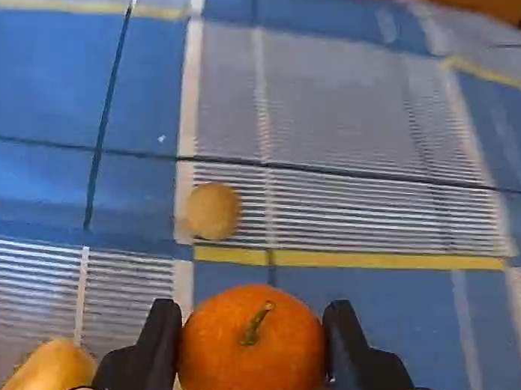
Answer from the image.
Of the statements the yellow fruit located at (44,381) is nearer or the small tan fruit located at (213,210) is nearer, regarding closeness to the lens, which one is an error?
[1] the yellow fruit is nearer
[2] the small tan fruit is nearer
2
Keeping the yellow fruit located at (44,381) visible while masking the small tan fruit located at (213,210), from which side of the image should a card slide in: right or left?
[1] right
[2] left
1
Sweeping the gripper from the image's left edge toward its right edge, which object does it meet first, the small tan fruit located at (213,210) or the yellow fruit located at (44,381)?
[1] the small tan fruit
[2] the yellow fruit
2
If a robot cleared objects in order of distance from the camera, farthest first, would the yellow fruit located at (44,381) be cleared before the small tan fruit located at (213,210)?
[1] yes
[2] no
2
